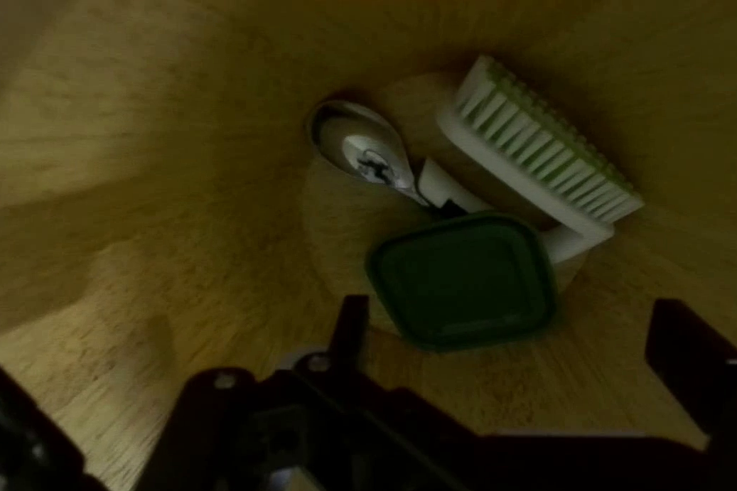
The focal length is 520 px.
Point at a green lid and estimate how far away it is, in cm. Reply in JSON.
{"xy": [465, 284], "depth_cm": 27.4}
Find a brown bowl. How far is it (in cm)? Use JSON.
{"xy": [151, 214], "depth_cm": 17.6}
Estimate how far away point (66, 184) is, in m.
0.136
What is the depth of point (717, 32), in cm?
16.7
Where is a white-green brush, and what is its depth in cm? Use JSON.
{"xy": [537, 152], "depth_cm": 22.5}
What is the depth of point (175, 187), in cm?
17.9
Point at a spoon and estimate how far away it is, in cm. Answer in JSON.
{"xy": [367, 145], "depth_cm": 23.6}
